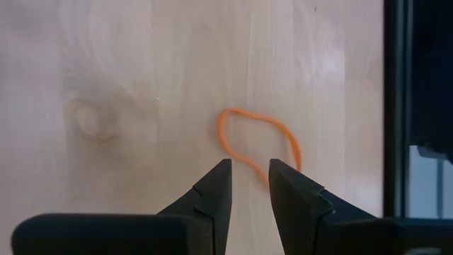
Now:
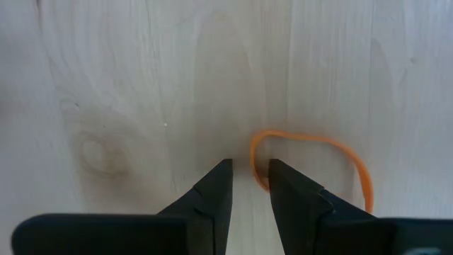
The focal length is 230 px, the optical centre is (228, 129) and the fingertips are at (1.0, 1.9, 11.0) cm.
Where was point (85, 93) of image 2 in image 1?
[89, 65]
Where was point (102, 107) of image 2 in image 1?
[104, 78]
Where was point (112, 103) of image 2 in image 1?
[113, 75]
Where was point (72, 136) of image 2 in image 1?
[68, 101]
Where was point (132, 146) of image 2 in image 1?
[126, 115]
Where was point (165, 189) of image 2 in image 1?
[150, 158]
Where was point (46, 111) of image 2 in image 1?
[47, 77]
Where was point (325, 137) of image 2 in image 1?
[269, 116]
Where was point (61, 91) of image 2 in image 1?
[66, 61]
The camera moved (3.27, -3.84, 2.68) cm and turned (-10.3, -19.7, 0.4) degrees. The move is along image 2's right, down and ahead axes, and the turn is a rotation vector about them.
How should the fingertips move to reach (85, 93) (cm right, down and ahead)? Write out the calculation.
Match in image 1: (89, 65)
Lens distortion: small
With the camera's turn undone = (89, 65) rotated by (10.3, 19.7, -0.4) degrees = (176, 30)
Disparity in x = 176 − 85 = 91 px
Pixels from centre = 176 − 228 = -52 px
Depth = (focal length × move right − pixels from centre × move ahead) / disparity = (230 × 3.27 − (-52) × 2.68) / 91 = (752.1 − (-139.36)) / 91 = 891.46 / 91 = 9.8 cm
Right of the camera = (x − centre x) × depth / focal length = (85 − 228) × 9.8 / 230 = -6.1 cm
Down from the camera = (y − centre y) × depth / focal length = (93 − 129) × 9.8 / 230 = -1.5 cm
From the fingertips = (right, down, depth) − fingertips = (-6.1, -1.5, 9.8) − (1.0, 1.9, 11.0) = (-7.1, -3.4, -1.2) cm
Is that point where the fingertips would close? no
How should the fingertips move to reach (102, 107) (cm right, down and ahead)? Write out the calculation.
Match in image 1: (104, 78)
Lens distortion: small
With the camera's turn undone = (104, 78) rotated by (10.3, 19.7, -0.4) degrees = (189, 41)
Disparity in x = 189 − 102 = 87 px
Pixels from centre = 189 − 228 = -39 px
Depth = (focal length × move right − pixels from centre × move ahead) / disparity = (230 × 3.27 − (-39) × 2.68) / 87 = (752.1 − (-104.52)) / 87 = 856.62 / 87 = 9.8 cm
Right of the camera = (x − centre x) × depth / focal length = (102 − 228) × 9.8 / 230 = -5.4 cm
Down from the camera = (y − centre y) × depth / focal length = (107 − 129) × 9.8 / 230 = -0.9 cm
From the fingertips = (right, down, depth) − fingertips = (-5.4, -0.9, 9.8) − (1.0, 1.9, 11.0) = (-6.4, -2.8, -1.2) cm
Is that point where the fingertips would close? no
